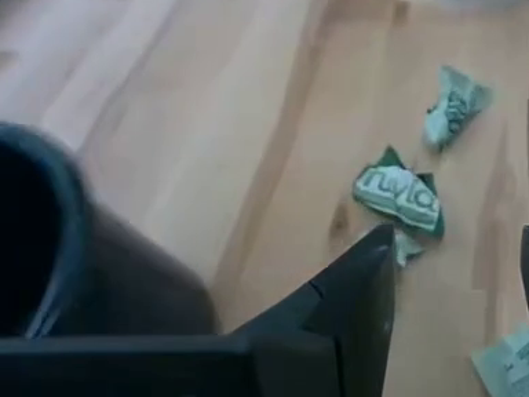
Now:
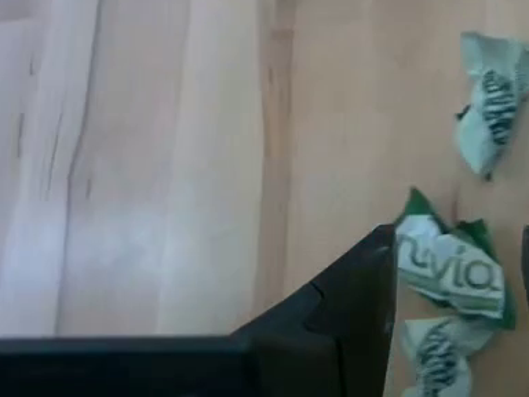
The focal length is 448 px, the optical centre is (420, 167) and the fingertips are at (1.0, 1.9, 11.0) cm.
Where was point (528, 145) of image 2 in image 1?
[468, 142]
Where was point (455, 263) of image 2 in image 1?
[409, 189]
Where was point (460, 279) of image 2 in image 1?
[411, 198]
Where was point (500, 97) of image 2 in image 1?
[458, 105]
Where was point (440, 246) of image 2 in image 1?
[401, 177]
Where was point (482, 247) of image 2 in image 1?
[429, 188]
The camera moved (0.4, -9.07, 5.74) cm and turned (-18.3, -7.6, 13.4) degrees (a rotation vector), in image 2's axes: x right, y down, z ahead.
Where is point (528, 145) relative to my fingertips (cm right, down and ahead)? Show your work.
Same point in image 1: (468, 142)
Lens distortion: small
Without the rotation = (468, 142) rotated by (18.3, 7.6, -13.4) degrees = (510, -30)
Parallax in y = -30 - 145 = -175 px
Pixels from centre = -30 - 167 = -197 px
Depth = (focal length * move down - pixels from centre * move ahead) / parallax = (448 * (-9.07) - (-197) * 5.74) / (-175) = (-4063.36 - (-1130.78)) / (-175) = -2932.58 / (-175) = 16.8 cm
Right of the camera = (x - centre x) * depth / focal length = (528 - 420) * 16.8 / 448 = 4.0 cm
Down from the camera = (y - centre y) * depth / focal length = (145 - 167) * 16.8 / 448 = -0.8 cm
Offset = (right, down, depth) - fingertips = (4.0, -0.8, 16.8) - (1.0, 1.9, 11.0) = (3.0, -2.7, 5.8) cm
If I closed now, would that point be between the fingertips? no
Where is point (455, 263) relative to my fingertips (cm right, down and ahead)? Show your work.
Same point in image 1: (409, 189)
Lens distortion: small
Without the rotation = (409, 189) rotated by (18.3, 7.6, -13.4) degrees = (458, 39)
Parallax in y = 39 - 263 = -224 px
Pixels from centre = 39 - 167 = -128 px
Depth = (focal length * move down - pixels from centre * move ahead) / parallax = (448 * (-9.07) - (-128) * 5.74) / (-224) = (-4063.36 - (-734.72)) / (-224) = -3328.64 / (-224) = 14.9 cm
Right of the camera = (x - centre x) * depth / focal length = (455 - 420) * 14.9 / 448 = 1.2 cm
Down from the camera = (y - centre y) * depth / focal length = (263 - 167) * 14.9 / 448 = 3.2 cm
Offset = (right, down, depth) - fingertips = (1.2, 3.2, 14.9) - (1.0, 1.9, 11.0) = (0.2, 1.3, 3.9) cm
If I closed now, would that point be between the fingertips? no
